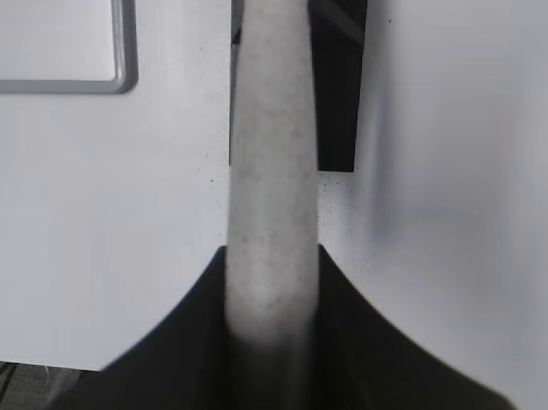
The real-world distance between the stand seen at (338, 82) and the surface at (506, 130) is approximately 0.103m.
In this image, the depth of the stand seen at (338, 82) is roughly 0.252m.
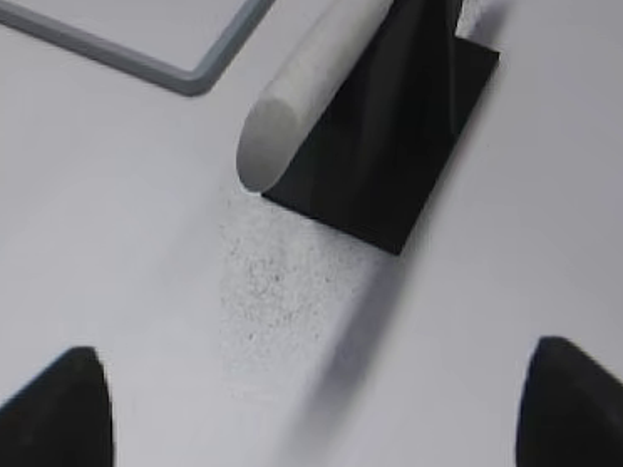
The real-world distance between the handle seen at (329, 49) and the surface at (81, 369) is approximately 0.188m.
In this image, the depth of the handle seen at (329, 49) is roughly 0.274m.
